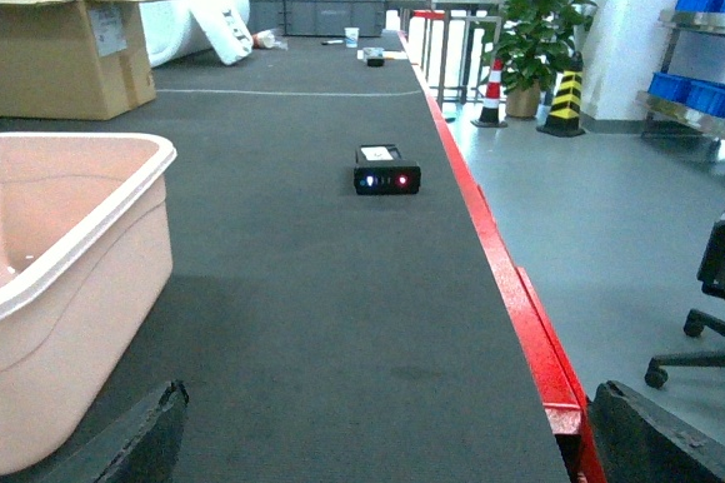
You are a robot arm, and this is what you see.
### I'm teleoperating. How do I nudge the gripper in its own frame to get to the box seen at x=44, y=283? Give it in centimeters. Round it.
Go 18 centimetres left, 7 centimetres down and 16 centimetres forward.

